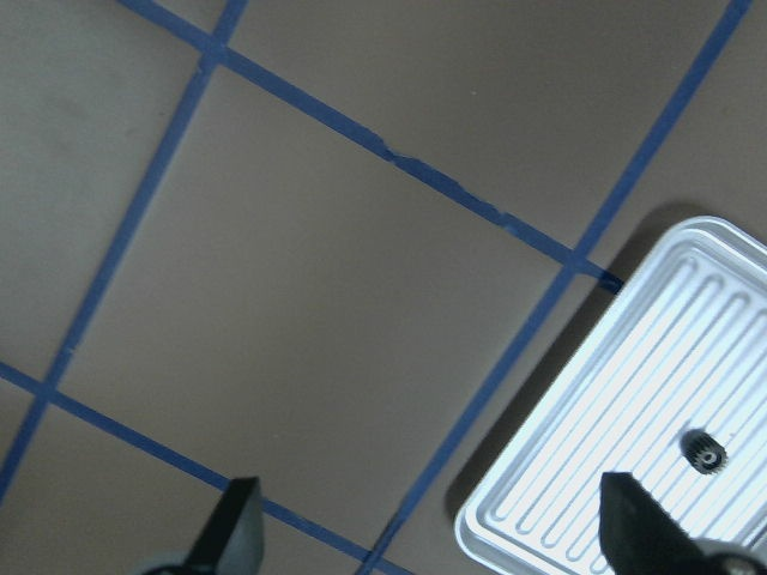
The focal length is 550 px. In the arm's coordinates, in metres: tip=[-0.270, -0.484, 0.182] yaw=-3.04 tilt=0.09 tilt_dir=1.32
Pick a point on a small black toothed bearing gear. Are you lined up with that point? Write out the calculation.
Small black toothed bearing gear: pixel (707, 455)
Going straight down, the gripper lands at: (415, 328)
Error right in the image: about 0.186 m
Error up in the image: about -0.085 m
Image right, in the arm's axes = (cos(yaw), sin(yaw)) = (cos(-3.04), sin(-3.04)) = (-0.995, -0.101)
Image up, in the arm's axes = (-sin(yaw), cos(yaw)) = (0.101, -0.995)
Move = error right * image right + error up * image up = 0.186 * (-0.995, -0.101) + (-0.085) * (0.101, -0.995) = (-0.194, 0.066) m
New position = tip + move = (-0.270, -0.484) + (-0.194, 0.066) = (-0.464, -0.418) m
Length of the move = sqrt((-0.194)^2 + 0.066^2) = 0.205 m
Lined up (within 0.02 m)? 0.205 >= 0.02, so no
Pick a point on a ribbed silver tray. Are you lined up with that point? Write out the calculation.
Ribbed silver tray: pixel (672, 362)
Going straight down, the gripper lands at: (415, 328)
Error right in the image: about 0.160 m
Error up in the image: about -0.022 m
Image right, in the arm's axes = (cos(yaw), sin(yaw)) = (cos(-3.04), sin(-3.04)) = (-0.995, -0.101)
Image up, in the arm's axes = (-sin(yaw), cos(yaw)) = (0.101, -0.995)
Move = error right * image right + error up * image up = 0.160 * (-0.995, -0.101) + (-0.022) * (0.101, -0.995) = (-0.161, 0.006) m
New position = tip + move = (-0.270, -0.484) + (-0.161, 0.006) = (-0.431, -0.478) m
Length of the move = sqrt((-0.161)^2 + 0.006^2) = 0.161 m
Lined up (within 0.02 m)? 0.161 >= 0.02, so no
